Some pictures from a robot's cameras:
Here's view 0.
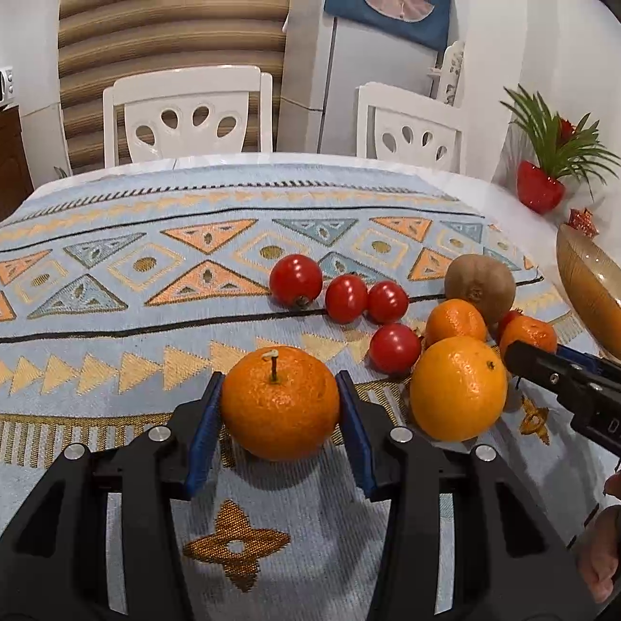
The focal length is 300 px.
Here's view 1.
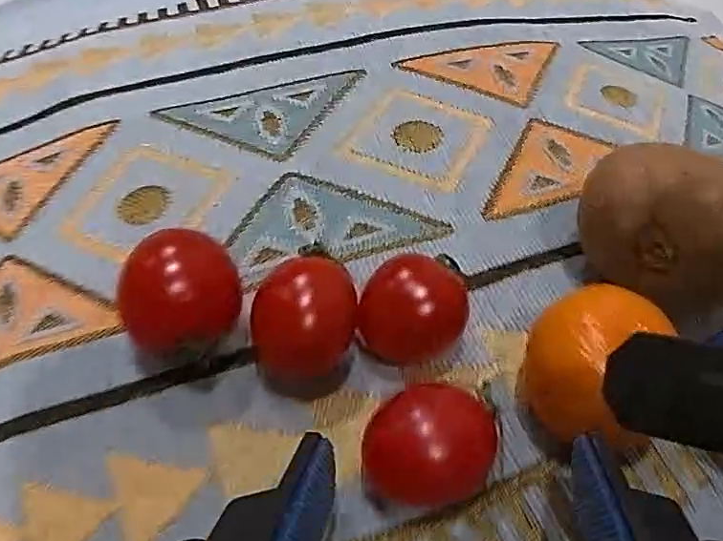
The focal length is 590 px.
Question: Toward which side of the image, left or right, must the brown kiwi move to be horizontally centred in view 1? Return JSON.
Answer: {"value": "left"}

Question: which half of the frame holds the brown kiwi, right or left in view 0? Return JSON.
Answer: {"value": "right"}

